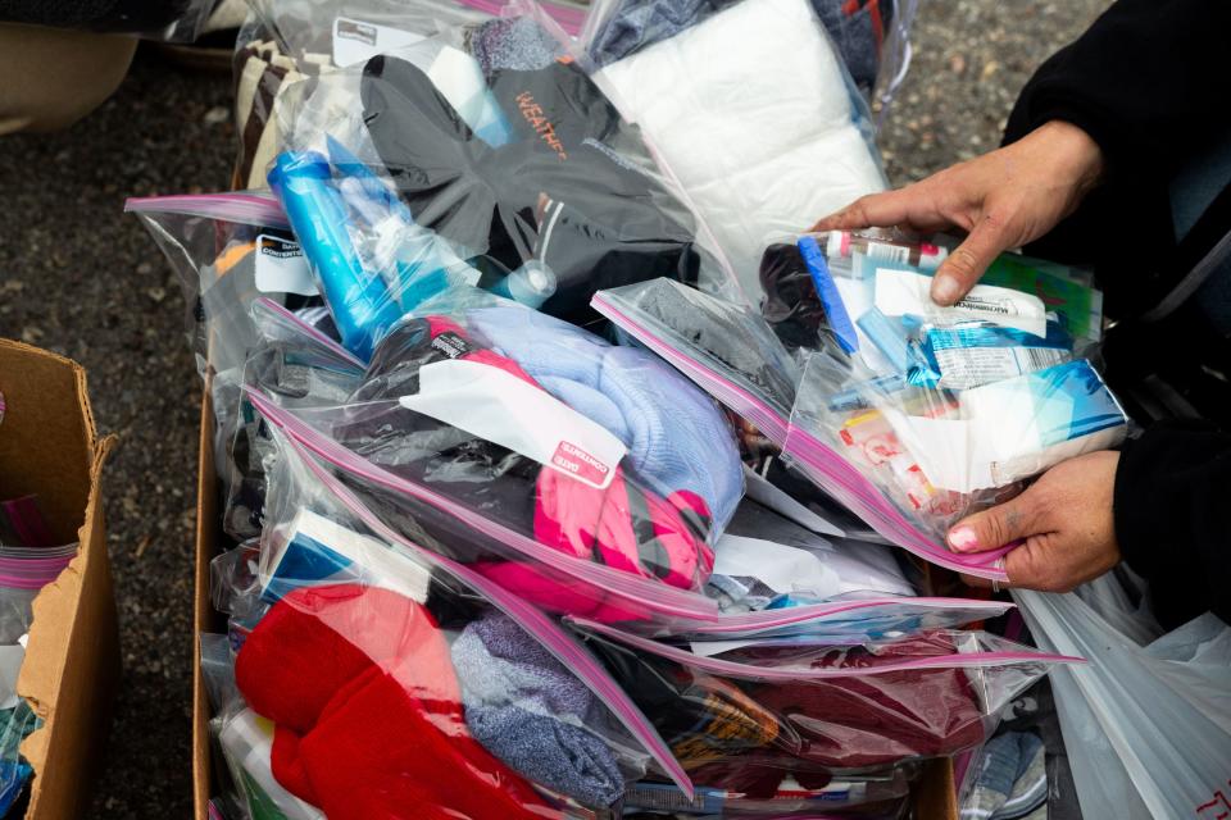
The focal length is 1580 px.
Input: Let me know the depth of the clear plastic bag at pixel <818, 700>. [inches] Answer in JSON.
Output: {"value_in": 35.1}
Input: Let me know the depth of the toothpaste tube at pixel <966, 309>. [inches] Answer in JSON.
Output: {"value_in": 37.9}
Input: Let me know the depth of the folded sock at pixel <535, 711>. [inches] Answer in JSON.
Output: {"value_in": 32.9}
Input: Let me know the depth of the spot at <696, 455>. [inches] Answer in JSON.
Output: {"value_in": 33.9}
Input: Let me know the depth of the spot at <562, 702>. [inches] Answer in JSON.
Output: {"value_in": 33.3}
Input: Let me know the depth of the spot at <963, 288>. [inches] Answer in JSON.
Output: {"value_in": 37.9}
